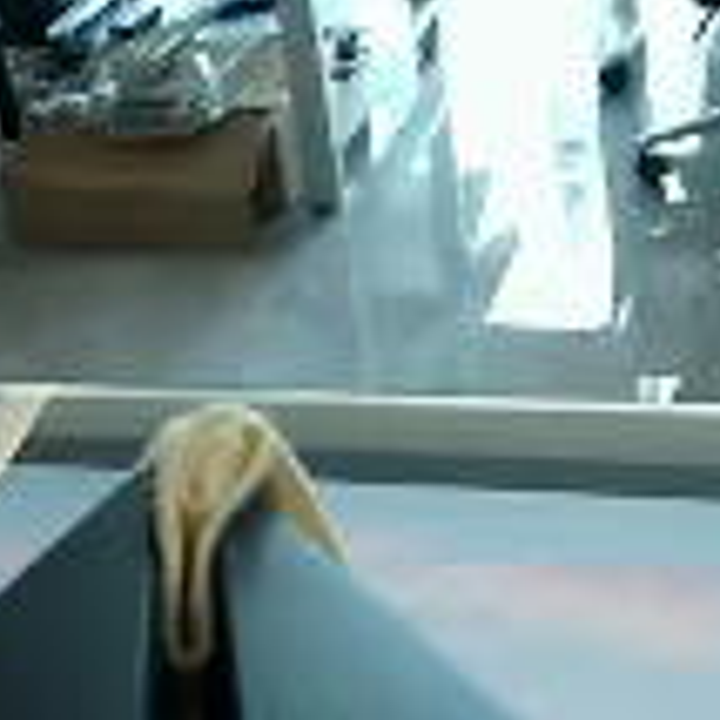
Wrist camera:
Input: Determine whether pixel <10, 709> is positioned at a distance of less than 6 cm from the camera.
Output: No
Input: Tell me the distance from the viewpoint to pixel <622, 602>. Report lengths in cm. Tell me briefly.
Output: Looks like 108 cm.
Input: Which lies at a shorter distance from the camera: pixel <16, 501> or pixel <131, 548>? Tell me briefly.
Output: Pixel <131, 548> sits closer.
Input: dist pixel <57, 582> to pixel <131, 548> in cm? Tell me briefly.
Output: I get 1 cm.
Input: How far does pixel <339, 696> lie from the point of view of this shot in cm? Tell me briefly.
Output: Maybe 11 cm.
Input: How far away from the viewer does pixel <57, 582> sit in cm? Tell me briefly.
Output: I'd say 13 cm.
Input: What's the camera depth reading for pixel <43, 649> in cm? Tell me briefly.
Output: About 12 cm from the camera.
